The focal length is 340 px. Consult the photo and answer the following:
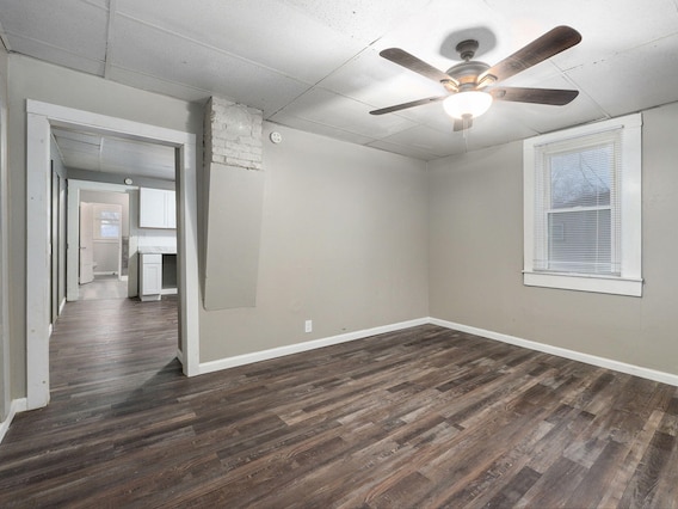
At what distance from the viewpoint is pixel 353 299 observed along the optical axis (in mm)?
4261

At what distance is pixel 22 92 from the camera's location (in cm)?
246

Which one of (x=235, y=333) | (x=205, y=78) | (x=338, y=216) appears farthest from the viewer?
(x=338, y=216)

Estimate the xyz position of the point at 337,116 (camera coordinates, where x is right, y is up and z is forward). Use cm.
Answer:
(-1, 138, 337)

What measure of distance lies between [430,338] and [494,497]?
2679mm

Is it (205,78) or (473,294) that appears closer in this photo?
(205,78)

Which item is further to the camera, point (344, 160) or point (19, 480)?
point (344, 160)

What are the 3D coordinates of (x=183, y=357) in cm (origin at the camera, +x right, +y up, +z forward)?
(-145, -97, 321)

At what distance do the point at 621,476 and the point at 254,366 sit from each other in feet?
9.35

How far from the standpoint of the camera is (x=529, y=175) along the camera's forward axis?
3824 mm

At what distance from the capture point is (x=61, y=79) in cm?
258

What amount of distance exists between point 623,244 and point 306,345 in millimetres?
3387

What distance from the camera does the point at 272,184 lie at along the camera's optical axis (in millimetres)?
3591

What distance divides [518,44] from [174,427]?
3351 millimetres

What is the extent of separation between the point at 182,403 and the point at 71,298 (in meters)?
6.02

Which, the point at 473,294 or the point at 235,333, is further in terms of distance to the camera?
the point at 473,294

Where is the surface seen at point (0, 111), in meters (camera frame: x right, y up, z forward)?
(-2.14, 0.91, 2.23)

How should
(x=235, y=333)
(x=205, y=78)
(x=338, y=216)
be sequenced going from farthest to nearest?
(x=338, y=216)
(x=235, y=333)
(x=205, y=78)

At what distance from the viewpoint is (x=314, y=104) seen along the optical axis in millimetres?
3103

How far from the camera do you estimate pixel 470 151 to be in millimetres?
4421

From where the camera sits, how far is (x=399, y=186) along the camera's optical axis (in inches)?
185

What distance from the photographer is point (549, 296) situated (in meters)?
3.67

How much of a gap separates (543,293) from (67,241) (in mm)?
8162
